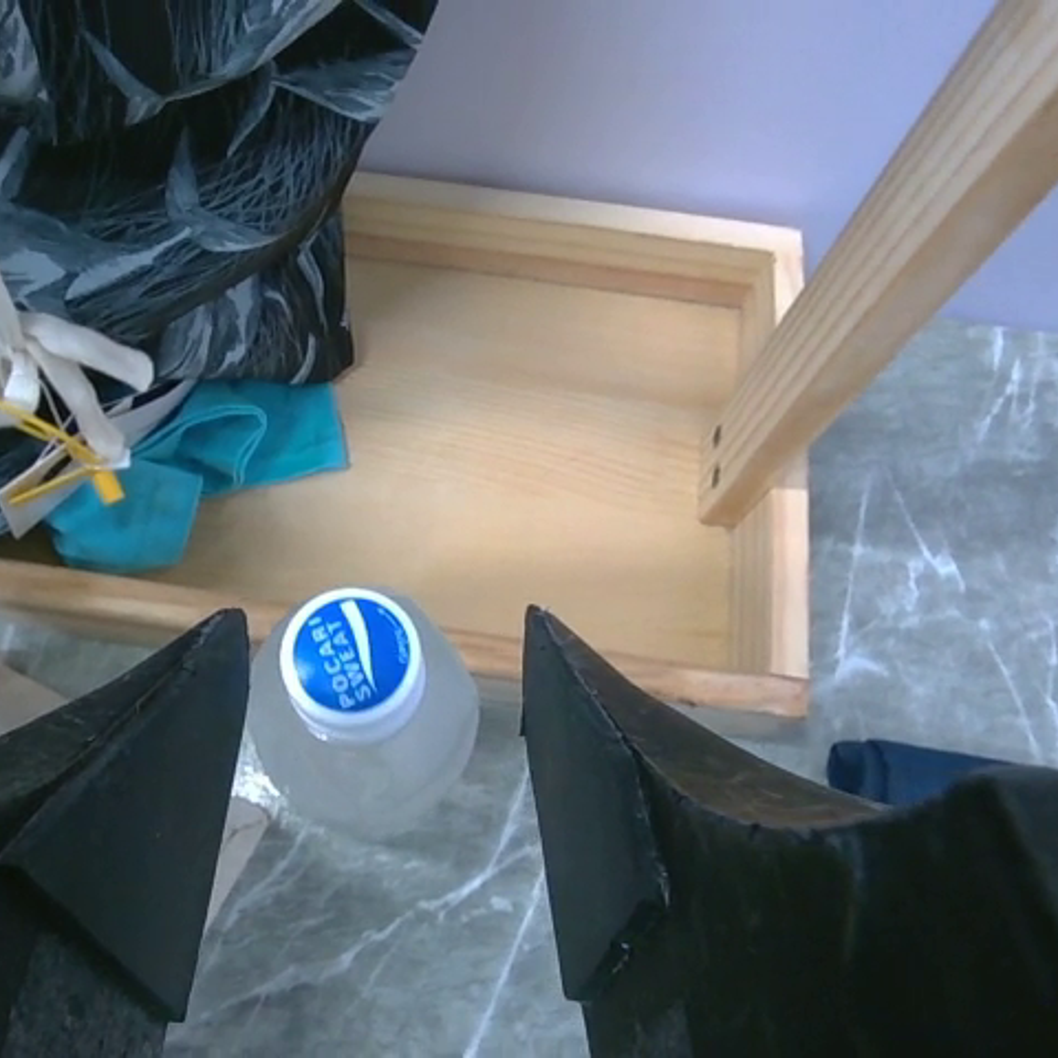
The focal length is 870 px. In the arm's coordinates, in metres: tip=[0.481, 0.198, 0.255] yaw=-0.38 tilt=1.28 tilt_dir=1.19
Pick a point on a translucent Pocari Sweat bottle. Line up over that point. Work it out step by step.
Translucent Pocari Sweat bottle: pixel (362, 706)
Where the gripper would land: (387, 674)
Error right in the image ~ -0.005 m
Error up in the image ~ -0.006 m
Image right, in the arm's axes = (cos(yaw), sin(yaw)) = (cos(-0.38), sin(-0.38)) = (0.929, -0.371)
Image up, in the arm's axes = (-sin(yaw), cos(yaw)) = (0.371, 0.929)
Move = error right * image right + error up * image up = -0.005 * (0.929, -0.371) + (-0.006) * (0.371, 0.929) = (-0.007, -0.004) m
Goal = tip + move = (0.481, 0.198) + (-0.007, -0.004) = (0.474, 0.194) m
Length of the move = sqrt((-0.007)**2 + (-0.004)**2) = 0.008 m
Lined up to begin with (within 0.02 m)? 0.008 < 0.02, so yes
